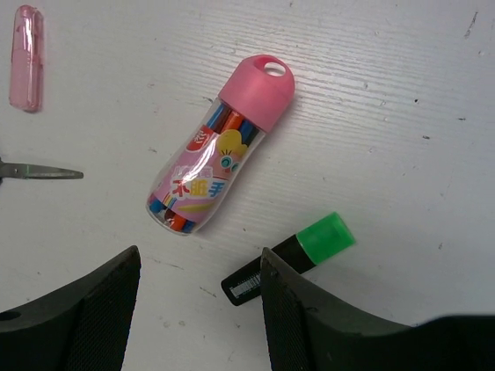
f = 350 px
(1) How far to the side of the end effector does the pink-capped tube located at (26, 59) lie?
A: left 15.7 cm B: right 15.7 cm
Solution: A
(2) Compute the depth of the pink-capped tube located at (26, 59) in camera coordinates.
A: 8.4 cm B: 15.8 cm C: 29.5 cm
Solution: C
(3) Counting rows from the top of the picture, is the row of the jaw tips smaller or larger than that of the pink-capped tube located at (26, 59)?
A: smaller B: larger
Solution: B
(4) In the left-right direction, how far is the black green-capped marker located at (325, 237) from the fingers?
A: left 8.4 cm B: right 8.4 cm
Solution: B
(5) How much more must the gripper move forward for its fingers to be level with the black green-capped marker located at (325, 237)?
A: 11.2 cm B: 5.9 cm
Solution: B
